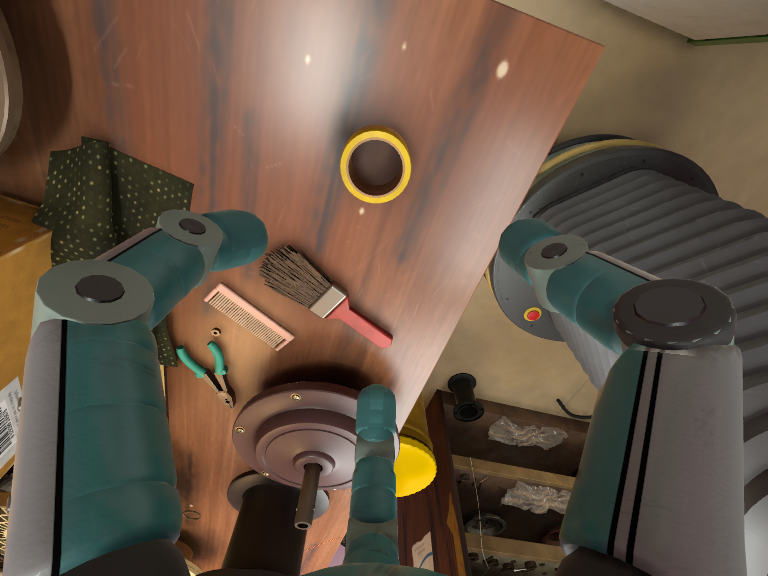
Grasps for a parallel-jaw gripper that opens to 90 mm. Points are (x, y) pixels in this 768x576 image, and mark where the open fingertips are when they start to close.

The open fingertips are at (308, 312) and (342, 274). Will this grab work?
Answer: Yes

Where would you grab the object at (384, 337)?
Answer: [[317, 320], [351, 276]]

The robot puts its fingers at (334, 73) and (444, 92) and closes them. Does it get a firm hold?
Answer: No

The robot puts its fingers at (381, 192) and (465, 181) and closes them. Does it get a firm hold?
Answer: No

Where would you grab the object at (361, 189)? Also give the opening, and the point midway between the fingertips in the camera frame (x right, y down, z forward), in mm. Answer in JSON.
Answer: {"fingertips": [[326, 155], [425, 167]], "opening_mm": 68, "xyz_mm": [-5, -87, 238]}

